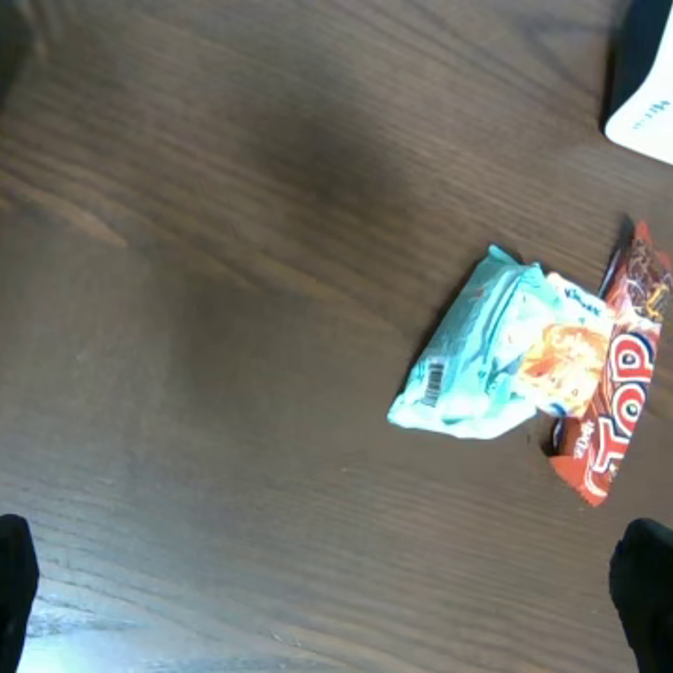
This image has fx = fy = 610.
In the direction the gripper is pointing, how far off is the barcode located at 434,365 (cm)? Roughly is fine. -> 22
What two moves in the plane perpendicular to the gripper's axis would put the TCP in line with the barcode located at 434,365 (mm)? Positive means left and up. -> [-62, -89]
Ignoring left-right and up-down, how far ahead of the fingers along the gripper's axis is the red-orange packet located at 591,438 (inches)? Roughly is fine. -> 9
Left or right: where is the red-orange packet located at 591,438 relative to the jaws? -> right
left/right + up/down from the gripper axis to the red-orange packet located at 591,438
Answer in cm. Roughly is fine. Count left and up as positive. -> [-16, -13]
